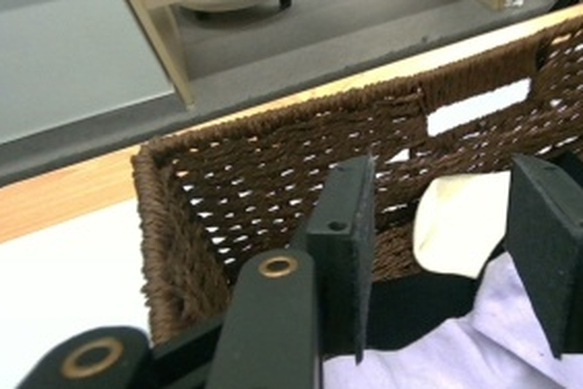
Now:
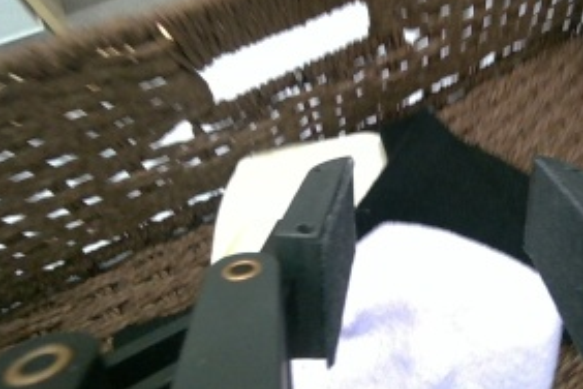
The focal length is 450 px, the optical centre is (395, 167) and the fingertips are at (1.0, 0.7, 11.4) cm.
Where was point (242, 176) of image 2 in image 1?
[433, 191]
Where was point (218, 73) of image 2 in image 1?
[436, 117]
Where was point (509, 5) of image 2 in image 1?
out of view
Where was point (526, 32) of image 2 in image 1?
out of view
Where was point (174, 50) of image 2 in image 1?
[422, 99]
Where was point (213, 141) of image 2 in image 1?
[421, 163]
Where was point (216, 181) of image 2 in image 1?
[410, 194]
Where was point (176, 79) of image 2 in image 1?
[415, 119]
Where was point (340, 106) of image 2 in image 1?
[499, 150]
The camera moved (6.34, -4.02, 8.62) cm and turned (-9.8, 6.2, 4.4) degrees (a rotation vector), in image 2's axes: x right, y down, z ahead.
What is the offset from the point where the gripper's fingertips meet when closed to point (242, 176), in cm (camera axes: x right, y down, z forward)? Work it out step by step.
In image 1: (433, 191)
Lens distortion: small
With the camera's turn undone = (433, 191) rotated by (9.8, -6.2, -4.4) degrees = (383, 113)
Parallax in x = 383 - 242 = 141 px
Pixels from centre = 383 - 395 = -12 px
Depth = (focal length × move right - pixels from centre × move ahead) / parallax = (450 × 6.34 - (-12) × 8.62) / 141 = (2853 - (-103.44)) / 141 = 2956.44 / 141 = 21.0 cm
Right of the camera = (x - centre x) × depth / focal length = (242 - 395) × 21.0 / 450 = -7.1 cm
Down from the camera = (y - centre y) × depth / focal length = (176 - 167) × 21.0 / 450 = 0.4 cm
Offset = (right, down, depth) - fingertips = (-7.1, 0.4, 21.0) - (1.0, 0.7, 11.4) = (-8.1, -0.3, 9.6) cm
Would the fingertips close on that exact spot? no
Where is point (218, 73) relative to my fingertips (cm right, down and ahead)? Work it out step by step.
In image 1: (436, 117)
Lens distortion: small
With the camera's turn undone = (436, 117) rotated by (9.8, -6.2, -4.4) degrees = (381, 36)
Parallax in x = 381 - 218 = 163 px
Pixels from centre = 381 - 395 = -14 px
Depth = (focal length × move right - pixels from centre × move ahead) / parallax = (450 × 6.34 - (-14) × 8.62) / 163 = (2853 - (-120.68)) / 163 = 2973.68 / 163 = 18.2 cm
Right of the camera = (x - centre x) × depth / focal length = (218 - 395) × 18.2 / 450 = -7.2 cm
Down from the camera = (y - centre y) × depth / focal length = (73 - 167) × 18.2 / 450 = -3.8 cm
Offset = (right, down, depth) - fingertips = (-7.2, -3.8, 18.2) - (1.0, 0.7, 11.4) = (-8.2, -4.5, 6.8) cm
Would the fingertips close on that exact spot? no
